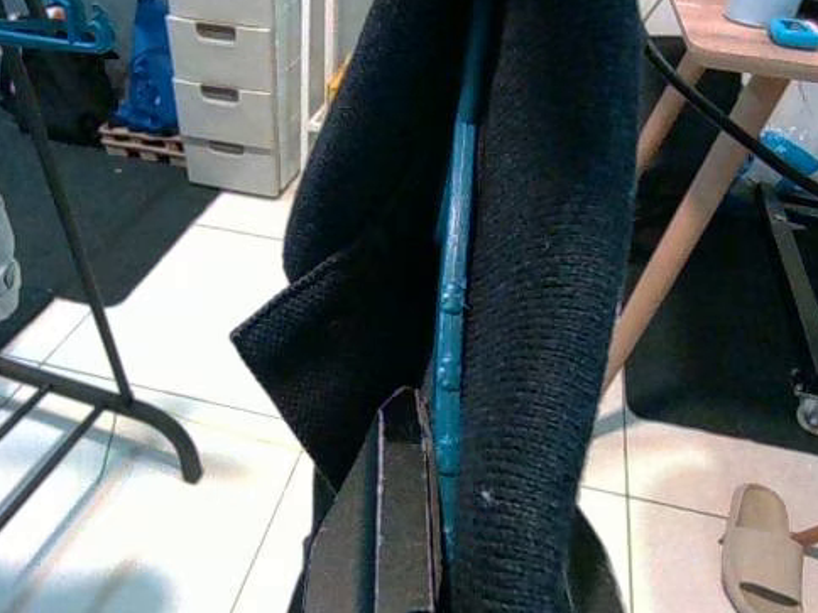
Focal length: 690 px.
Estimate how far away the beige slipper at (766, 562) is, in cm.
100.4
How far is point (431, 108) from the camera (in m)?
0.107
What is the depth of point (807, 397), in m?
1.248
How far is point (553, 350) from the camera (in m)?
0.070
